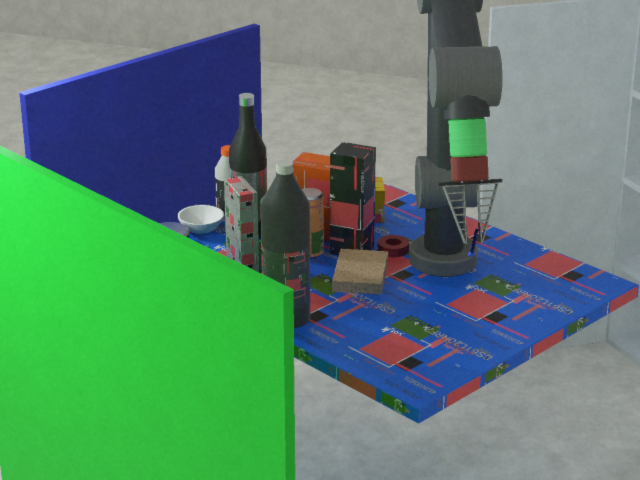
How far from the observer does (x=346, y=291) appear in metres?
2.813

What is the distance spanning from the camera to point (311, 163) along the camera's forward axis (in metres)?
2.971

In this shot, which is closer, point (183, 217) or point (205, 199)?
point (183, 217)

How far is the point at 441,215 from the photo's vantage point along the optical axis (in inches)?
111.87

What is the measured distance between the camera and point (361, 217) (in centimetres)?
289.6

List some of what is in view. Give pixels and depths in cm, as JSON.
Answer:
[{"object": "bowl", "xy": [201, 218], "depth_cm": 308.6}]

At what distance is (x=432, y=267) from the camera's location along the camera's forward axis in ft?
9.396

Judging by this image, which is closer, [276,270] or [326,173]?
[276,270]

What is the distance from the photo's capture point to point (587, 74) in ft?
12.040

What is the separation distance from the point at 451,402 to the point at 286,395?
437mm

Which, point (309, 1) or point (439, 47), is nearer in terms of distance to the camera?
point (439, 47)

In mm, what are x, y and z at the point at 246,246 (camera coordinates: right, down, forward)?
(-142, 13, 2837)

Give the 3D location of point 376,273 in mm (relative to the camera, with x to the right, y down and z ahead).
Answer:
(109, 64, 2833)

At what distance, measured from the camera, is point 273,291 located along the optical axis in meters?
2.109

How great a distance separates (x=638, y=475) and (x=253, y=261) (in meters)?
1.201

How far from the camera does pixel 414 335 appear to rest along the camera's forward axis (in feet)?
8.751

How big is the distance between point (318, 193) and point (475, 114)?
0.502m

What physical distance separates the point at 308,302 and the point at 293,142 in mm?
2678
